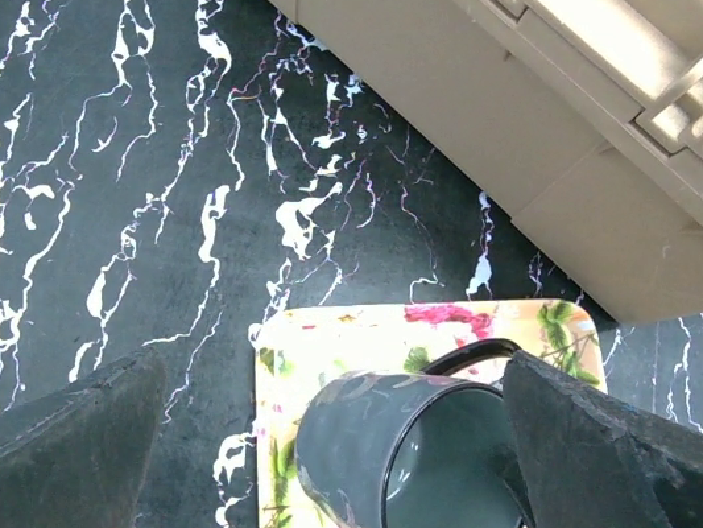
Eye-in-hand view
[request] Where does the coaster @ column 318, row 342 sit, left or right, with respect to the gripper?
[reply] Left
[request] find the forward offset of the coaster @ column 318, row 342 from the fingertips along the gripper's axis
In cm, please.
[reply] 11.8 centimeters
